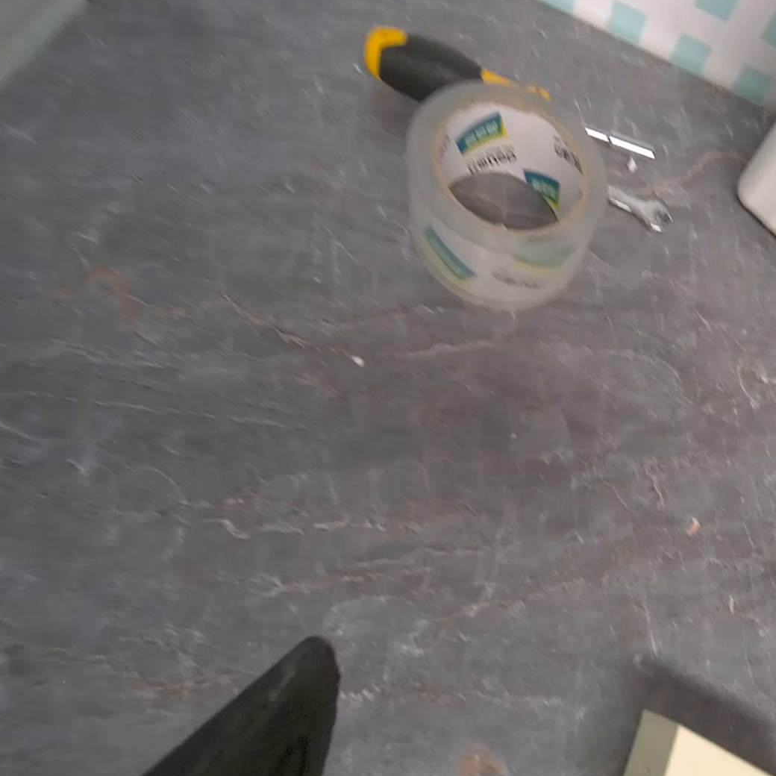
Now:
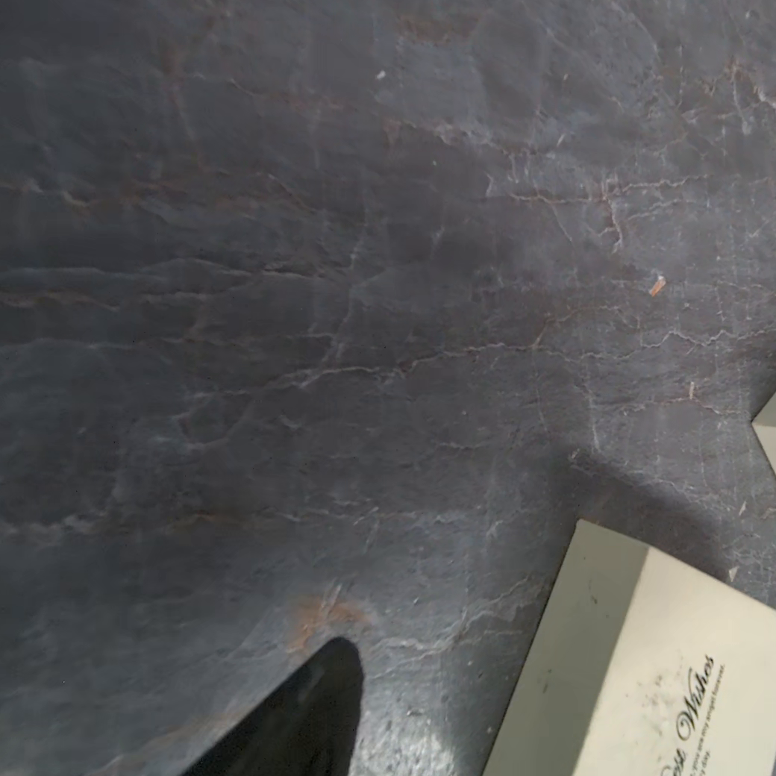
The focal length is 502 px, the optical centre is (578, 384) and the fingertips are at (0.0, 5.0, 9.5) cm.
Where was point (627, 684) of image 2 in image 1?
out of view
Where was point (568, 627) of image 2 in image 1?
out of view
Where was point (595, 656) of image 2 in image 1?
out of view
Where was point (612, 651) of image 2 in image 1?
out of view
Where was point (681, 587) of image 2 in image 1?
[710, 762]
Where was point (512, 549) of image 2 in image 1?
[595, 730]
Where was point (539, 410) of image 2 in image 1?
[610, 625]
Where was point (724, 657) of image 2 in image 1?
out of view
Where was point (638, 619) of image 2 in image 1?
out of view
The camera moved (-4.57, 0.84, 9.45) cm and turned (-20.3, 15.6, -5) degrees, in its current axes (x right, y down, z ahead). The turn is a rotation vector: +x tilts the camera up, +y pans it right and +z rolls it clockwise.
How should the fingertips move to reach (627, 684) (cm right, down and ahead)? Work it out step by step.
Same point in image 1: out of view, so can't triangulate
Estimated depth ~ 12.7 cm
Right of the camera ~ 1.2 cm
Down from the camera ~ 7.1 cm
Offset = (right, down, depth) - fingertips = (1.2, 7.1, 12.7) - (0.0, 5.0, 9.5) = (1.2, 2.1, 3.2) cm
Between the fingers? no
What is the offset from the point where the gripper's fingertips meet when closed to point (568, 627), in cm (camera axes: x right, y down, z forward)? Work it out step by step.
Same point in image 1: out of view, so can't triangulate
Estimated depth ~ 14.2 cm
Right of the camera ~ -0.3 cm
Down from the camera ~ 6.5 cm
Offset = (right, down, depth) - fingertips = (-0.3, 6.5, 14.2) - (0.0, 5.0, 9.5) = (-0.3, 1.5, 4.7) cm
Between the fingers? no
